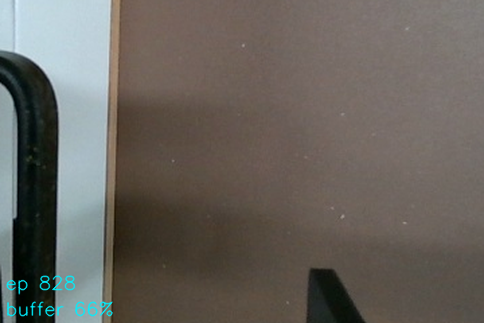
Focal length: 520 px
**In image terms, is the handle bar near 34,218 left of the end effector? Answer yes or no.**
yes

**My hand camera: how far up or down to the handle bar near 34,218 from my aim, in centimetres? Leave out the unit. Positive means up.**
3.3

